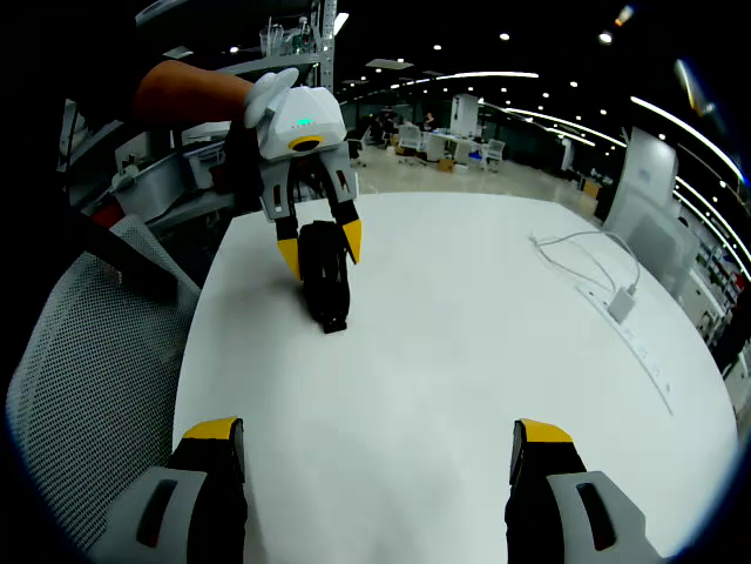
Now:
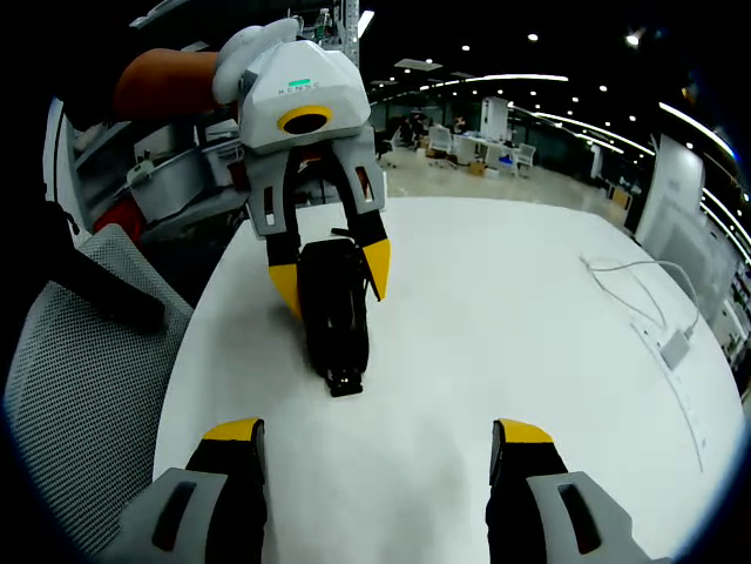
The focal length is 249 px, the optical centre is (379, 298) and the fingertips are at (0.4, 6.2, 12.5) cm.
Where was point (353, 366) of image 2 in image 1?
[339, 310]
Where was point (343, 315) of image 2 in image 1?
[332, 269]
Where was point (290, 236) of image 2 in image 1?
[292, 220]
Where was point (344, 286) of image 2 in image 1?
[333, 249]
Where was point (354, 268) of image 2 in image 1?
[339, 240]
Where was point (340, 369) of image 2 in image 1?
[330, 312]
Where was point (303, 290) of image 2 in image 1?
[301, 256]
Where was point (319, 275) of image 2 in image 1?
[314, 244]
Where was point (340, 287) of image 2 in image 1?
[330, 249]
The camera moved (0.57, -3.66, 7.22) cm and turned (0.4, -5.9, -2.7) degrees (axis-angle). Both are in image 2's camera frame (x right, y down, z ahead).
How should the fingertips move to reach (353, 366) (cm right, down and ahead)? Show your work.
In image 1: (339, 310)
Lens distortion: small
Without the rotation = (339, 310) rotated by (-0.4, 5.9, 2.7) degrees = (364, 310)
Parallax in y = 310 - 366 = -56 px
Pixels from centre = 310 - 298 = 12 px
Depth = (focal length × move down - pixels from centre × move ahead) / parallax = (249 × (-3.66) - 12 × 7.22) / (-56) = (-911.34 - 86.64) / (-56) = -997.98 / (-56) = 17.8 cm
Right of the camera = (x - centre x) × depth / focal length = (353 - 379) × 17.8 / 249 = -1.9 cm
Down from the camera = (y - centre y) × depth / focal length = (366 - 298) × 17.8 / 249 = 4.9 cm
From the fingertips = (right, down, depth) - fingertips = (-1.9, 4.9, 17.8) - (0.4, 6.2, 12.5) = (-2.3, -1.3, 5.3) cm
Is that point where the fingertips would close? no
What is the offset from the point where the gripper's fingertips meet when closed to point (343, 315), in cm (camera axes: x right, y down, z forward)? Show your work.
In image 1: (332, 269)
Lens distortion: small
Without the rotation = (332, 269) rotated by (-0.4, 5.9, 2.7) degrees = (360, 270)
Parallax in y = 270 - 315 = -45 px
Pixels from centre = 270 - 298 = -28 px
Depth = (focal length × move down - pixels from centre × move ahead) / parallax = (249 × (-3.66) - (-28) × 7.22) / (-45) = (-911.34 - (-202.16)) / (-45) = -709.18 / (-45) = 15.8 cm
Right of the camera = (x - centre x) × depth / focal length = (343 - 379) × 15.8 / 249 = -2.3 cm
Down from the camera = (y - centre y) × depth / focal length = (315 - 298) × 15.8 / 249 = 1.1 cm
From the fingertips = (right, down, depth) - fingertips = (-2.3, 1.1, 15.8) - (0.4, 6.2, 12.5) = (-2.7, -5.1, 3.3) cm
Is that point where the fingertips would close? no
